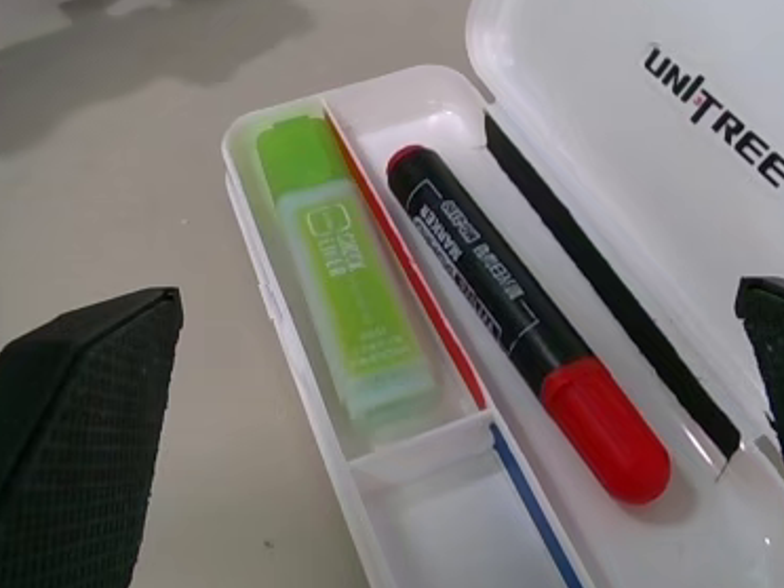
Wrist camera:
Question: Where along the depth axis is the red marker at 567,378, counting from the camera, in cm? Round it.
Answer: It's roughly 19 cm from the lens.

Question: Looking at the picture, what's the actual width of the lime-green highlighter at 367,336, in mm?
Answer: Best guess: 23 mm.

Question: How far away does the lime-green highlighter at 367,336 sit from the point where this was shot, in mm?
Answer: It's 210 mm away.

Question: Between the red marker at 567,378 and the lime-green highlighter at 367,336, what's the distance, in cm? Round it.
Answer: That's roughly 5 cm.

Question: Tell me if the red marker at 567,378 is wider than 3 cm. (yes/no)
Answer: no

